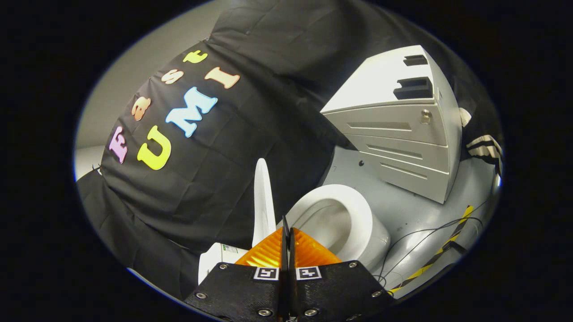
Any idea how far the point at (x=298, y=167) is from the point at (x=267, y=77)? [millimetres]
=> 833 mm
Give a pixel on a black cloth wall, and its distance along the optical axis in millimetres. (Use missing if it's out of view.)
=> (x=268, y=112), 983 mm
